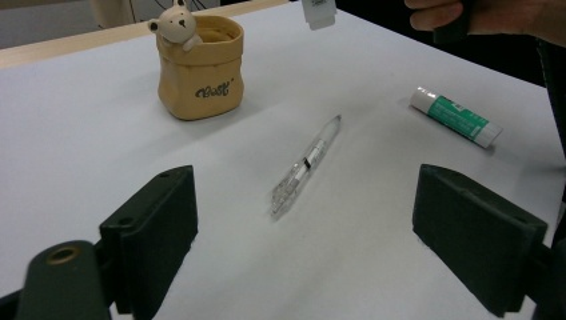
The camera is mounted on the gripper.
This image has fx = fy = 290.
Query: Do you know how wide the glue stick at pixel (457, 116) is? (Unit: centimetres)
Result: The glue stick at pixel (457, 116): about 2.6 centimetres.
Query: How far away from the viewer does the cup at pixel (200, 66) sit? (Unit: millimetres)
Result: Its depth is about 249 millimetres.
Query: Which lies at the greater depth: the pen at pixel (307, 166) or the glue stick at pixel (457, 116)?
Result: The glue stick is the more distant one.
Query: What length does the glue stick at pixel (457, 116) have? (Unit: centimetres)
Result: I'd guess 9.6 centimetres.
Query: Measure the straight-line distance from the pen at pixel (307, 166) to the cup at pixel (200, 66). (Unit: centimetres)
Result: I get 12.6 centimetres.
